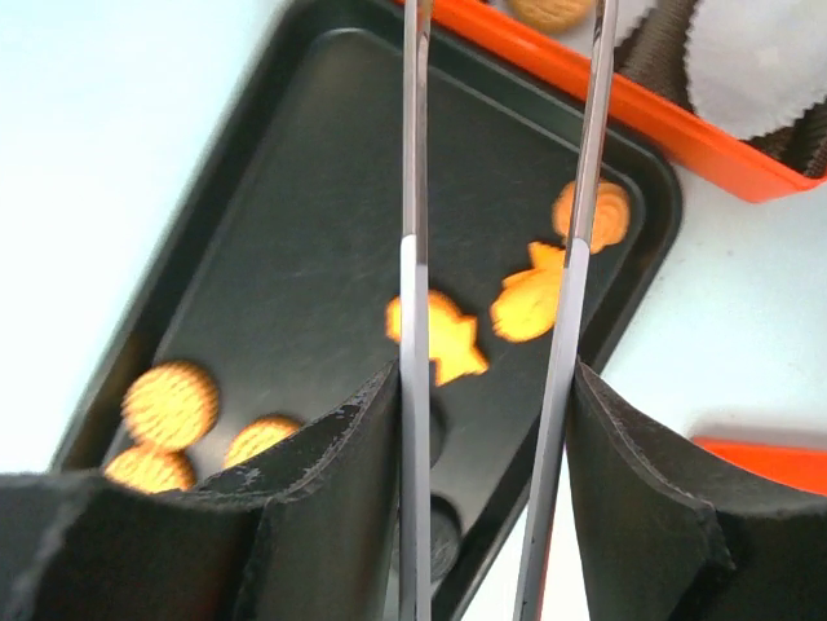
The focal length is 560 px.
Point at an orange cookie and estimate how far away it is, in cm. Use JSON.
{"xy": [169, 404], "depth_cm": 31.3}
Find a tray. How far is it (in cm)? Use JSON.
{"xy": [272, 283], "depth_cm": 32.0}
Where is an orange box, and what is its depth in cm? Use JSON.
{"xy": [721, 158], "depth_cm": 27.7}
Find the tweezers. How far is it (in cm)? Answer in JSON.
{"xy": [576, 259], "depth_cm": 13.9}
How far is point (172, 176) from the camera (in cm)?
31.7
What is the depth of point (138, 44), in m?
0.31
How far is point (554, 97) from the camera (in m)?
0.29
